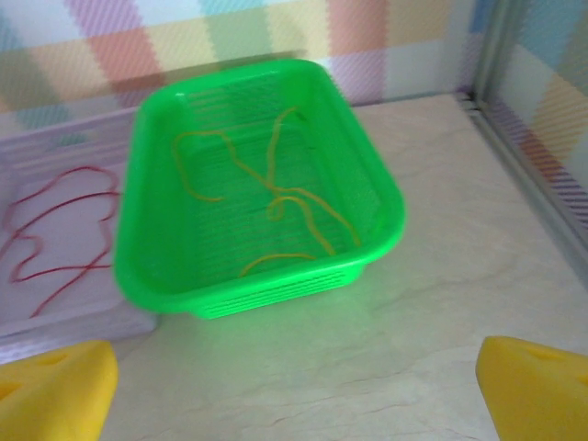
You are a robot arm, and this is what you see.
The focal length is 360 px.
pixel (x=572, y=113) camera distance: 44.3 cm.
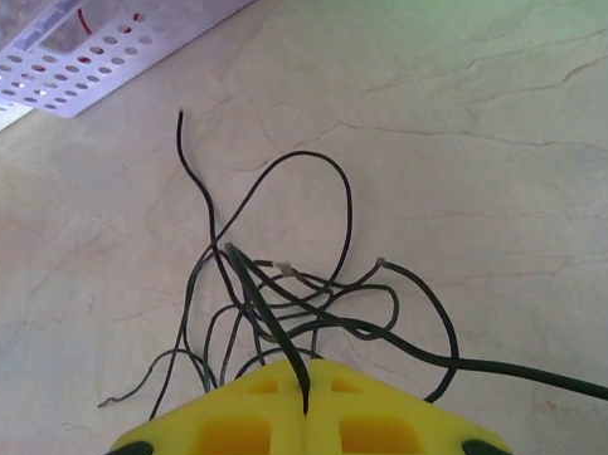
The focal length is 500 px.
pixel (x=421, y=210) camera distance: 18.6 cm.
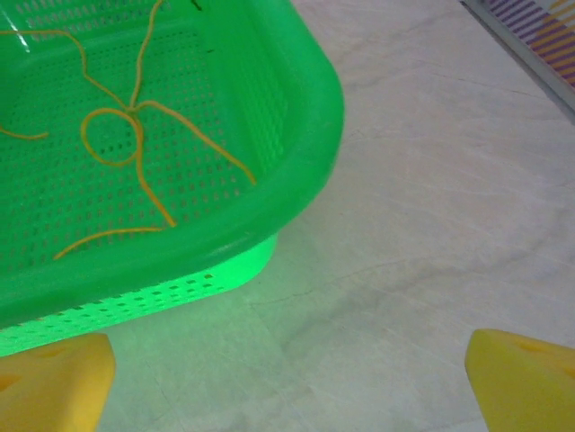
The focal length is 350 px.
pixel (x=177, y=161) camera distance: 24.2 cm.
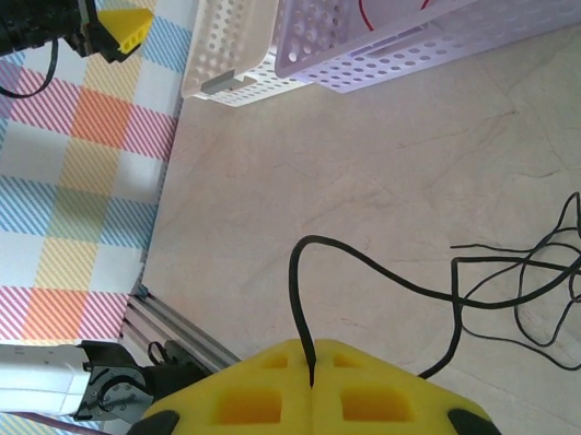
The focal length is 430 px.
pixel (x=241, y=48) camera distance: 62.0 cm.
